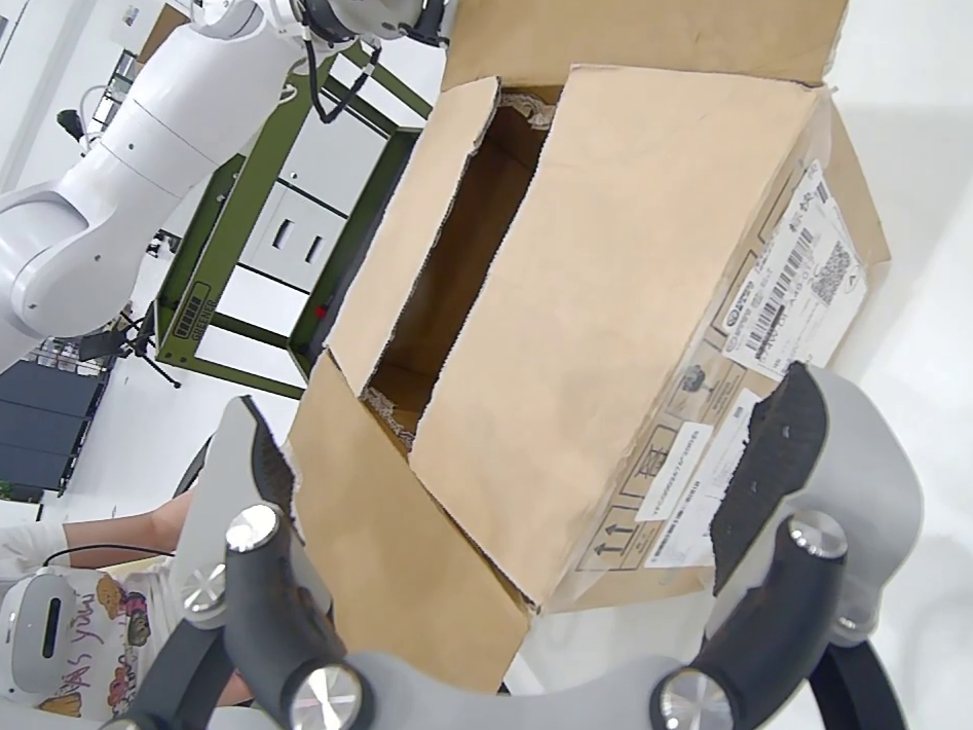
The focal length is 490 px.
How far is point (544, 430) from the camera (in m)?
0.22
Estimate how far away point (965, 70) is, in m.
0.27
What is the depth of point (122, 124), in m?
0.39
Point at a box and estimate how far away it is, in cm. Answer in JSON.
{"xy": [632, 213], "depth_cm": 21.3}
